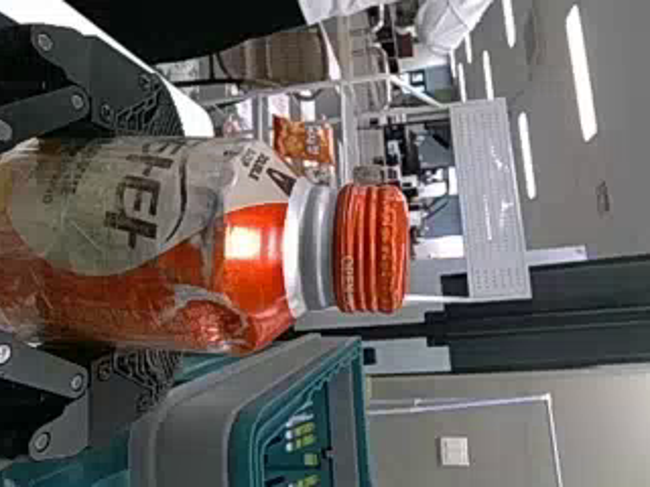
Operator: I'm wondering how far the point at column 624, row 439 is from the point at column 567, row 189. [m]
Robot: Approximately 3.22 m.
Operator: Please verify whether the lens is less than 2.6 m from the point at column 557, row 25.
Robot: No.
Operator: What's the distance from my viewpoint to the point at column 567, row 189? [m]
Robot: Approximately 4.48 m.
